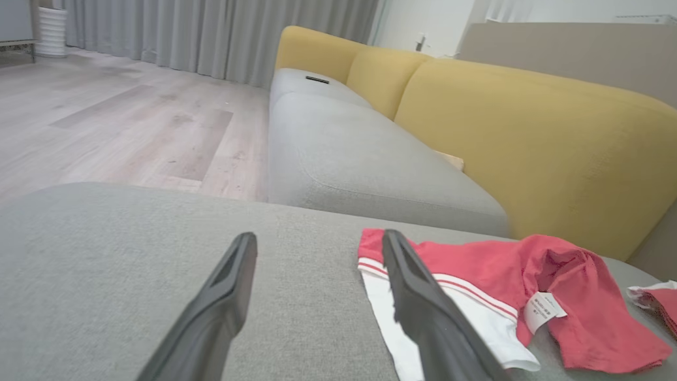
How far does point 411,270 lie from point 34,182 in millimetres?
1281

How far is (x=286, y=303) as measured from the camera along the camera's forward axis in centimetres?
26.6

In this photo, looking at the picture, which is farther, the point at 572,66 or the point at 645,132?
the point at 572,66

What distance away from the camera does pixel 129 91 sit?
209.2cm

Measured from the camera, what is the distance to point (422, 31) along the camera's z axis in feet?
7.606

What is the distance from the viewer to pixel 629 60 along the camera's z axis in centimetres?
97.0

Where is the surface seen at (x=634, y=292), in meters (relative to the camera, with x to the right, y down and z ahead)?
(0.404, 0.139, 0.434)

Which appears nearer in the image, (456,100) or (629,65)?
(629,65)

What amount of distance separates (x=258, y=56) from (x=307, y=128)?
2.875 metres

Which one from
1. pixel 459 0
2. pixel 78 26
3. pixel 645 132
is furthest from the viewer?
pixel 78 26

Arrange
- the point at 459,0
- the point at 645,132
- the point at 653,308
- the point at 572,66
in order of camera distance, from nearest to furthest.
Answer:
the point at 653,308 → the point at 645,132 → the point at 572,66 → the point at 459,0

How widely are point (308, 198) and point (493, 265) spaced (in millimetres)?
401

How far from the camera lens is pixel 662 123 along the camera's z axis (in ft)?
2.251

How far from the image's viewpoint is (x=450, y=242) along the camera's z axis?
46.4 centimetres

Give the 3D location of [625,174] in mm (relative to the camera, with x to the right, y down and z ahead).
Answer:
(618, -35, 707)

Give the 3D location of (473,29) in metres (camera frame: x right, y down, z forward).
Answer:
(0.703, -0.837, 1.750)

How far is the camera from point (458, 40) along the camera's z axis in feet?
6.129

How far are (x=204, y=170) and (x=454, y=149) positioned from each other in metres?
0.986

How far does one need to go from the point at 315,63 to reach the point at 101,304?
2773 mm

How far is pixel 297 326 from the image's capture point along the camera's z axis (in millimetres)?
247

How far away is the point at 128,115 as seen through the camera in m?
1.655

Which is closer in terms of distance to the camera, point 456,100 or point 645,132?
point 645,132

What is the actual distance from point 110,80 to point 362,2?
99.00 inches
